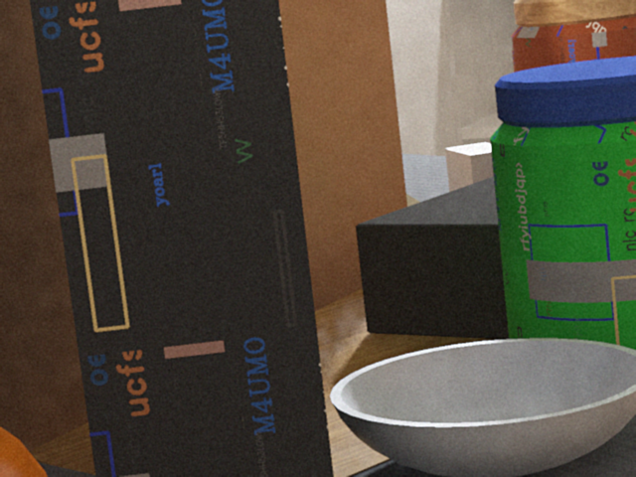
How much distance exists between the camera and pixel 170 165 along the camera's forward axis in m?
0.43

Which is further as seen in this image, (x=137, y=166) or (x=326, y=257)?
(x=326, y=257)

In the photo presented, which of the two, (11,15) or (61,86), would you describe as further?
(11,15)

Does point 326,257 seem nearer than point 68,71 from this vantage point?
No

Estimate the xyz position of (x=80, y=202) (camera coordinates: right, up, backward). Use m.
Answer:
(-0.058, 0.009, -0.427)

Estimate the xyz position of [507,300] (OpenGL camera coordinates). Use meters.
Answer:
(0.065, -0.021, -0.598)

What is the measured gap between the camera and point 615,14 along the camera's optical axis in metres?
0.92

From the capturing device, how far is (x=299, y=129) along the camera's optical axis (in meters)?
0.74

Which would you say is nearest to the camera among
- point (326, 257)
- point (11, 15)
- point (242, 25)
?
point (242, 25)

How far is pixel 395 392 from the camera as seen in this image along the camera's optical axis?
0.54m

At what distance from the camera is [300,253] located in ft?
1.42

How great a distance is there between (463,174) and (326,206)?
21.9cm

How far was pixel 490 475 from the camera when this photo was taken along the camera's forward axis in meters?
0.49

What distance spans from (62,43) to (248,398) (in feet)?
0.33

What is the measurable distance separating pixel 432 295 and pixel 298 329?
0.24 m

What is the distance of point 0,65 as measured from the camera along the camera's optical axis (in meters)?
0.57

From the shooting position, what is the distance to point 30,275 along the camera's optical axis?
0.58 meters

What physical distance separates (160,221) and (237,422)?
0.179ft

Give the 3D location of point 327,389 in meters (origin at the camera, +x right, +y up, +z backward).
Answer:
(0.003, -0.053, -0.616)

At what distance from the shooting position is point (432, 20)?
1.94 m

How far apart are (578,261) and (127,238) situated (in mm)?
187

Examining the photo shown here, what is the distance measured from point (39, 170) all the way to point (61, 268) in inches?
1.38

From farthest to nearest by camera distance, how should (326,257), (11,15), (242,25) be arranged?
(326,257)
(11,15)
(242,25)
